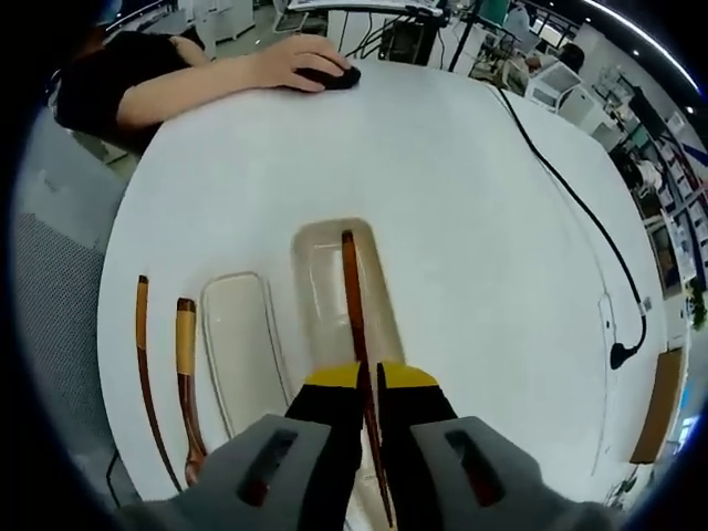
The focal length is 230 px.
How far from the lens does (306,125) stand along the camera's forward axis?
0.211m

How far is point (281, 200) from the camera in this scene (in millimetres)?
174

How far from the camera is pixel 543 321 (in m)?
0.161

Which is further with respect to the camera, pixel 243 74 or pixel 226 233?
pixel 243 74

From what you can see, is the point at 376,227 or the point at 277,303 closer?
the point at 277,303

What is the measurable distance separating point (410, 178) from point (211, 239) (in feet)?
0.576

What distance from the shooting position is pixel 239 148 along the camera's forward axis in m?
0.192

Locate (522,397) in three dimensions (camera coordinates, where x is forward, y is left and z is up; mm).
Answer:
(135, -129, -114)

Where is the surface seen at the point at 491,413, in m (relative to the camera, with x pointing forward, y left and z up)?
(0.129, -0.095, -0.117)

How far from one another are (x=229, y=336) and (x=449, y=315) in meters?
0.153

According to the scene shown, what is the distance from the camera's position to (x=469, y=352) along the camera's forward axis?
0.481ft

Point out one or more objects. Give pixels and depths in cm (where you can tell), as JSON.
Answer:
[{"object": "beige cutlery case", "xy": [321, 290], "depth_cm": 14.9}, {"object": "black mouse", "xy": [328, 76], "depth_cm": 22.0}, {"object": "wooden spoon", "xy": [186, 376], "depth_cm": 11.1}, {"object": "black cable", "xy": [575, 194]}, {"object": "brown chopstick", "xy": [352, 290], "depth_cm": 15.3}]

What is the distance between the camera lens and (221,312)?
0.136 m

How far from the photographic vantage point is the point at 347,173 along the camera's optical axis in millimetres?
191

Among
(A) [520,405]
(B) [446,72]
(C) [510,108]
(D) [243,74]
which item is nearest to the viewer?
(A) [520,405]

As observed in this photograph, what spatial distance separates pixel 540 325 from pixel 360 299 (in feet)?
0.532

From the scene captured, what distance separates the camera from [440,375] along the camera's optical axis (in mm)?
139
